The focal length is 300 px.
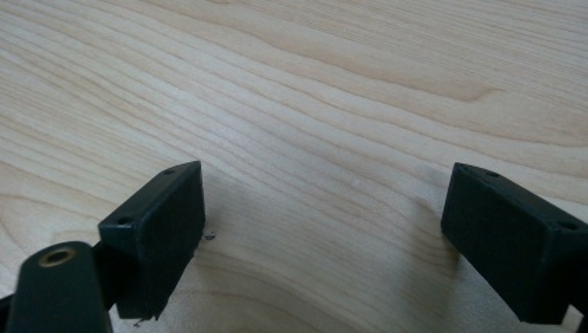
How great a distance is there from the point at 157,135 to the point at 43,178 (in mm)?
44

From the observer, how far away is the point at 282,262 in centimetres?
9.8

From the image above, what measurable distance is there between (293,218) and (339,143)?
0.035 metres

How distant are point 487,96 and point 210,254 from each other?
0.421 ft

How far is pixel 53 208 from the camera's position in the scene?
10.7 centimetres

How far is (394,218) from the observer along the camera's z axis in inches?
4.11

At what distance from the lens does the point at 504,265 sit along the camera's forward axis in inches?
2.67

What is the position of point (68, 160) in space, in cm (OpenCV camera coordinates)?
(-8.7, -0.2, 11.6)

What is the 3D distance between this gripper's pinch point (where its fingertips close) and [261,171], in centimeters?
2.1

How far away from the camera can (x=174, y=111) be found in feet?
0.411

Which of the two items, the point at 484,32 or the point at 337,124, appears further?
the point at 484,32

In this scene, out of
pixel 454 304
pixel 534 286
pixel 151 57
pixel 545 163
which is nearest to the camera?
pixel 534 286

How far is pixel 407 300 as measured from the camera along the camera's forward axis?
3.67 inches

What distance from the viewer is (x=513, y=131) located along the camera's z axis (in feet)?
0.394

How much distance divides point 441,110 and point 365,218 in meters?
0.059

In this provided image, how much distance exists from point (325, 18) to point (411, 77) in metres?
0.052

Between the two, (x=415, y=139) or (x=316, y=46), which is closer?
(x=415, y=139)

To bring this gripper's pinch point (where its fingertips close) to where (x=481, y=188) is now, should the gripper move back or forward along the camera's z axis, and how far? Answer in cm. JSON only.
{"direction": "back", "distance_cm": 3.8}

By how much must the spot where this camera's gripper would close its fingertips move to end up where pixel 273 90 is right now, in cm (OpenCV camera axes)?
(-1.7, -3.9, 1.7)

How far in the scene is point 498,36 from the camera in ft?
0.470

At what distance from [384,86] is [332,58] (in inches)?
1.07

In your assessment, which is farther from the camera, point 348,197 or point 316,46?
point 316,46

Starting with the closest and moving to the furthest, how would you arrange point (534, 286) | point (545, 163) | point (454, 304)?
point (534, 286) → point (454, 304) → point (545, 163)

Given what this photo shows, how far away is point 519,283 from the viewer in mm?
64

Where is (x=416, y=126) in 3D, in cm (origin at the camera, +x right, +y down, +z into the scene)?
(5.0, -1.6, 12.1)

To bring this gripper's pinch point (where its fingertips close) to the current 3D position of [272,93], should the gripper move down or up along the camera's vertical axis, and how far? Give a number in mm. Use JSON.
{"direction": "up", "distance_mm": 38}

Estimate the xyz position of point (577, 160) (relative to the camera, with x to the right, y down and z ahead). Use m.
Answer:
(0.108, -0.002, 0.114)
